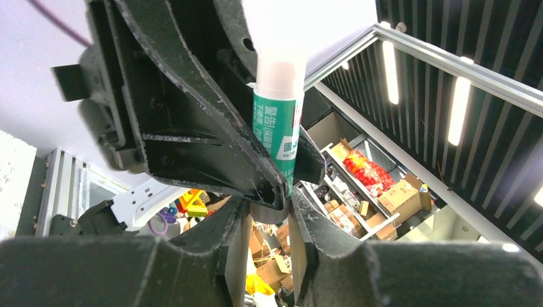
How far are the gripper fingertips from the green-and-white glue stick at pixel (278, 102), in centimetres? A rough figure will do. About 6 centimetres.
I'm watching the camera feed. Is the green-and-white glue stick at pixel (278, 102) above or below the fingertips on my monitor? Above.
